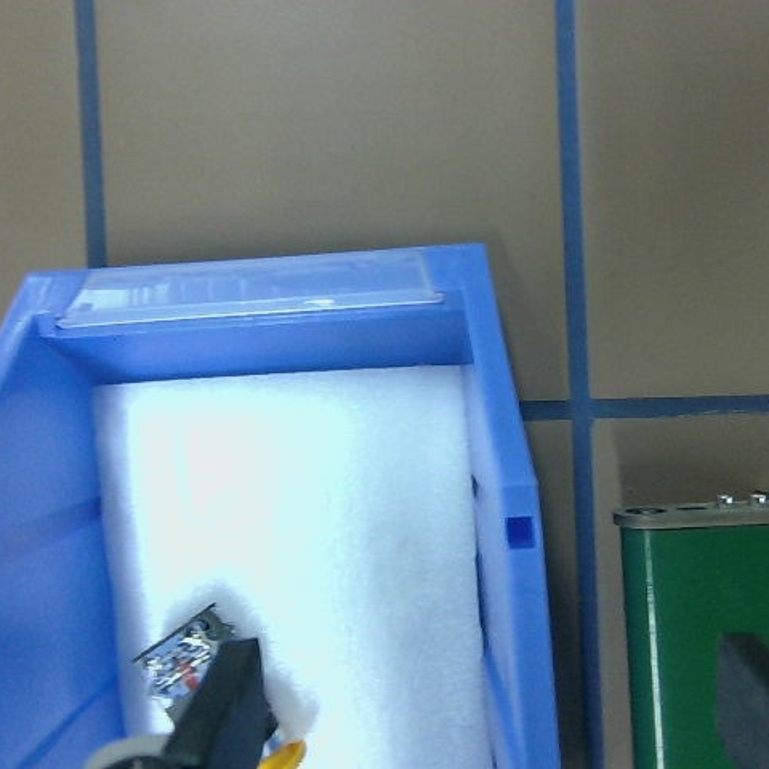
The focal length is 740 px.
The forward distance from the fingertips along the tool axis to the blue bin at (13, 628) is 4.0 inches.
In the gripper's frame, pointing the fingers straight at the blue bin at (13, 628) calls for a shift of 6.4 inches to the left and 1.6 inches down.
